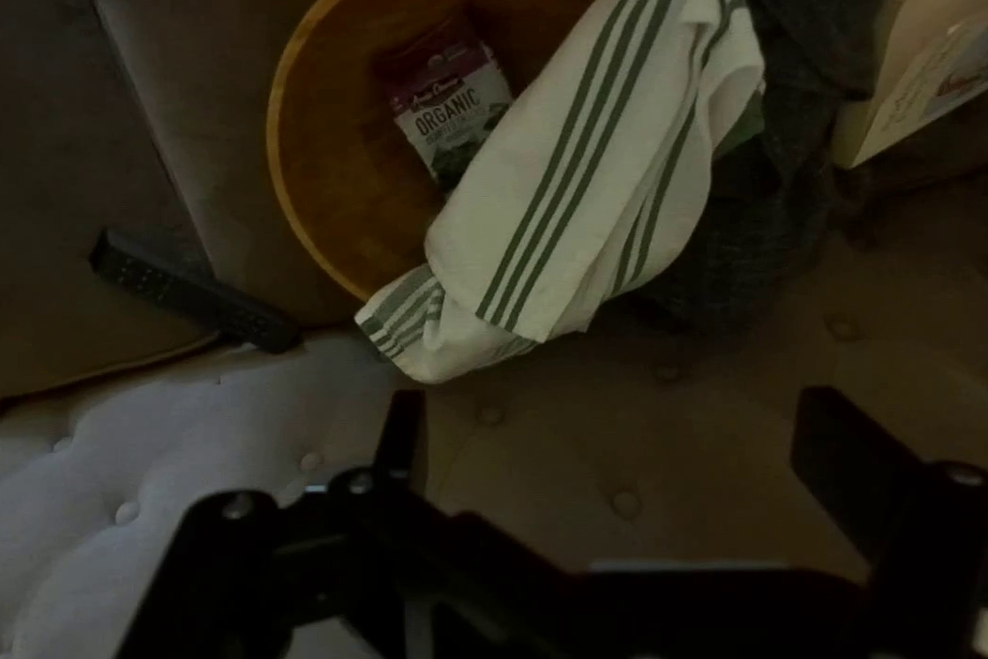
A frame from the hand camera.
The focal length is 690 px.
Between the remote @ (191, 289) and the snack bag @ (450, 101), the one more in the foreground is the snack bag.
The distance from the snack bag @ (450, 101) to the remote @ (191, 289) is 29.4 centimeters.
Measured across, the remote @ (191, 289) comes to 4.5 centimeters.
